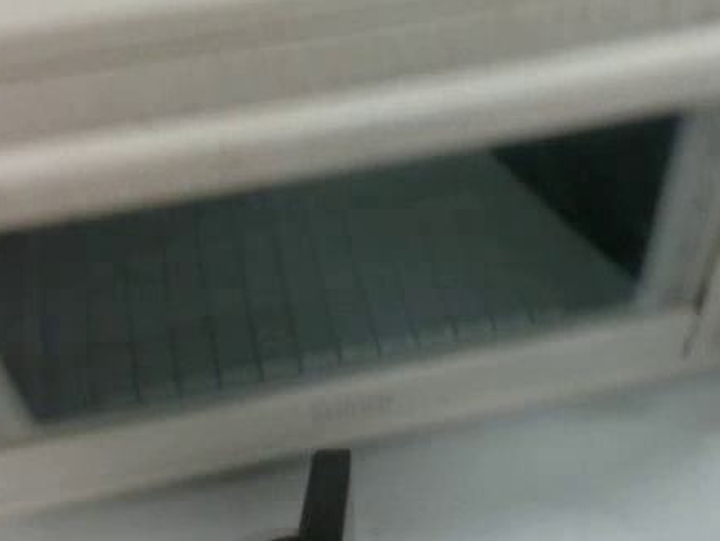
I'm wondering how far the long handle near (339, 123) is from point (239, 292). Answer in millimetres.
Just about 172 mm.
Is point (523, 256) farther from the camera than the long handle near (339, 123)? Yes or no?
yes
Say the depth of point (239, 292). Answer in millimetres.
Roughly 479 mm from the viewpoint.
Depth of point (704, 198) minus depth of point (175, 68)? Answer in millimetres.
Estimated 89 mm.
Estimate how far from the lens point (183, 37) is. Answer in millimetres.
351 mm from the camera.
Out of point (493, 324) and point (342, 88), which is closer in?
Going with point (342, 88).
